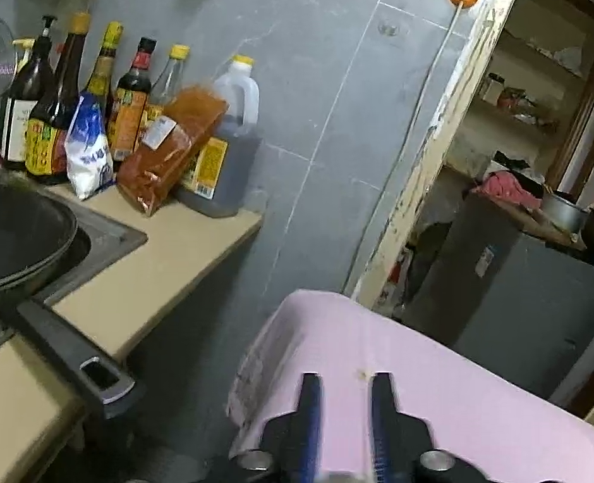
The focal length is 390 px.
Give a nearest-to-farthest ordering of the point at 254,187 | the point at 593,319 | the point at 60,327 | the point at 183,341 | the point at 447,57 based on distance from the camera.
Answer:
1. the point at 60,327
2. the point at 447,57
3. the point at 254,187
4. the point at 183,341
5. the point at 593,319

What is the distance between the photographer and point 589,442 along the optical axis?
1.126ft

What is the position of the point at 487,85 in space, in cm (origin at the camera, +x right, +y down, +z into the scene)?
(90.9, -80.0, 164.7)

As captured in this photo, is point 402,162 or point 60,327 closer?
point 60,327

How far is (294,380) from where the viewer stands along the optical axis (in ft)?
1.084

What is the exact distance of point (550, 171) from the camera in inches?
63.06

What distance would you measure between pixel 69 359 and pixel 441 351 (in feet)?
1.305

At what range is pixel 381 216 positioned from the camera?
2.149ft

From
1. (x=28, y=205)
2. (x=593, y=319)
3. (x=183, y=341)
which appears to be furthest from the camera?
(x=593, y=319)

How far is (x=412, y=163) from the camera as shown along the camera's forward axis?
0.618 metres

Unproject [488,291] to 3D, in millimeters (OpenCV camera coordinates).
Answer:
(540, 133, 996)

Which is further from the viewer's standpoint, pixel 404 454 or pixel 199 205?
pixel 199 205

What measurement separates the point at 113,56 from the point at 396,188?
1.879 ft

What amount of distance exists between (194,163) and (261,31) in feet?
0.820

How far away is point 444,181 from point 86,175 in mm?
1693

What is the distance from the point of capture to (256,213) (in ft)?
2.255

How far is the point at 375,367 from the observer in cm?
36.3

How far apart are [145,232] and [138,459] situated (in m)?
0.728

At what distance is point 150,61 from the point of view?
636 millimetres

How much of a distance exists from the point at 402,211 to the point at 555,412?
0.406 meters

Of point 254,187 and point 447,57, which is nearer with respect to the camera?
point 447,57

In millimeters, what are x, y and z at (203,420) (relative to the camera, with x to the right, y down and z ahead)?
(-246, 438, 880)

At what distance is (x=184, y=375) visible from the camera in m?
0.839
